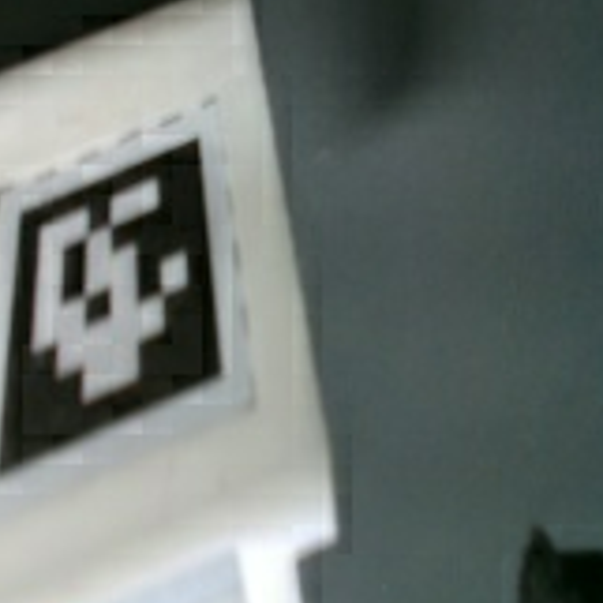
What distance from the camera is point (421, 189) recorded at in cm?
9.7

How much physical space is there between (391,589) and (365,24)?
0.300 feet

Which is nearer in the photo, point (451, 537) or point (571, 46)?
point (571, 46)

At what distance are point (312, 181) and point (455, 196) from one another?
0.99 inches

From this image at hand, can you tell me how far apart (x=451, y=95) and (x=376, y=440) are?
4.7cm

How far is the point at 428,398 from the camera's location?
121 millimetres

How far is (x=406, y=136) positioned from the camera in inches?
3.63

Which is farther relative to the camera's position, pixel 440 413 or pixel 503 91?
pixel 440 413

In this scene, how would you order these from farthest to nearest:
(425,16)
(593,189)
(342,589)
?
1. (342,589)
2. (593,189)
3. (425,16)

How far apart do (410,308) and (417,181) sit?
0.02 meters

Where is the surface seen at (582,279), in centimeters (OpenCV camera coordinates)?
(5.4, -0.2, 11.7)

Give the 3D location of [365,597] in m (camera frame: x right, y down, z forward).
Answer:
(0.016, 0.041, 0.147)

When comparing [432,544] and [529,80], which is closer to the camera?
[529,80]

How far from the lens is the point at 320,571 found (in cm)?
13.8

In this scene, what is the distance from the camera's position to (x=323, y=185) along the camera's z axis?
92 millimetres

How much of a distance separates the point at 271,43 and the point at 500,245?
1.96 inches

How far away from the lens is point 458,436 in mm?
129

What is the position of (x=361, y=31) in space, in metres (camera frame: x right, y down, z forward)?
(0.008, -0.021, 0.083)

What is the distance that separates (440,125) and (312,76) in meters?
0.02

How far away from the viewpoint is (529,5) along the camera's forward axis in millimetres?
88

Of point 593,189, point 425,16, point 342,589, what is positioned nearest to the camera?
point 425,16

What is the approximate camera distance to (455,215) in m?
0.10

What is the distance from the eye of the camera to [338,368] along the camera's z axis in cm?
11.0
